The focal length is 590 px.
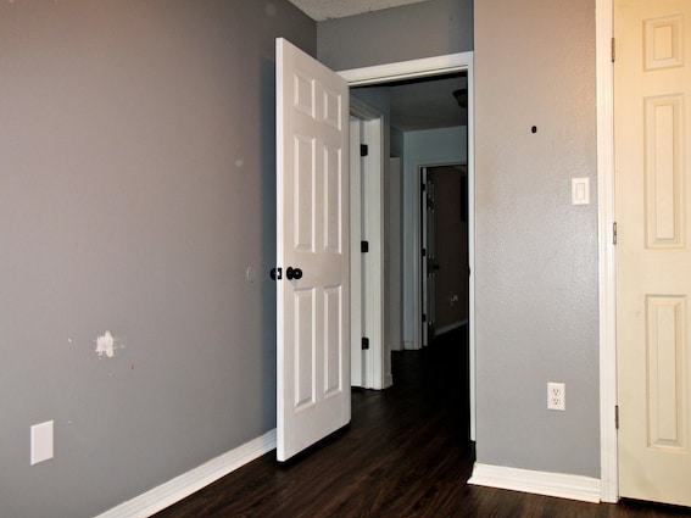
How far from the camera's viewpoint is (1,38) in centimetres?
170

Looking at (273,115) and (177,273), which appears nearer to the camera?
(177,273)

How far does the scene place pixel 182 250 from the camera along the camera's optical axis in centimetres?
240

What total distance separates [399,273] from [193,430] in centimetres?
344

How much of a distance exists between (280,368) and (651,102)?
6.24 feet

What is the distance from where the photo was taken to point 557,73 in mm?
2473

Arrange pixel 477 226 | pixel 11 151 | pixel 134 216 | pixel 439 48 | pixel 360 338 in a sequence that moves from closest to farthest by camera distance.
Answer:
1. pixel 11 151
2. pixel 134 216
3. pixel 477 226
4. pixel 439 48
5. pixel 360 338

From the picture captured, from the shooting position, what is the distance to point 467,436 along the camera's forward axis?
3.15 meters

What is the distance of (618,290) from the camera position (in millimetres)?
2375

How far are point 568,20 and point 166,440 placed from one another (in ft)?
7.75

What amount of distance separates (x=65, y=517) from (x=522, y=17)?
2574 millimetres

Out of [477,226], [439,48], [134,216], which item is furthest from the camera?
[439,48]

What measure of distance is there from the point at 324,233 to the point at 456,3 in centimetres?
140

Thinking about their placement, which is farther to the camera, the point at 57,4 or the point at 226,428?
the point at 226,428

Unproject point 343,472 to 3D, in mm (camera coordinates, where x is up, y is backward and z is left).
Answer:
(-961, -2656, 11)

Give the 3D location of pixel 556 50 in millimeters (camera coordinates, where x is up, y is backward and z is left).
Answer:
(872, -2473, -882)

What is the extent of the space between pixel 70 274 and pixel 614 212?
6.73 ft

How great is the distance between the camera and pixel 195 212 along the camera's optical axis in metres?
2.48

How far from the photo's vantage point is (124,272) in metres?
2.13

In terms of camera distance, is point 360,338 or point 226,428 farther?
point 360,338

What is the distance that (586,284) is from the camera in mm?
2425

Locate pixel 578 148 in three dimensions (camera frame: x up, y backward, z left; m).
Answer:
(0.46, -2.44, -0.96)

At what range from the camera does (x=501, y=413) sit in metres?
2.55
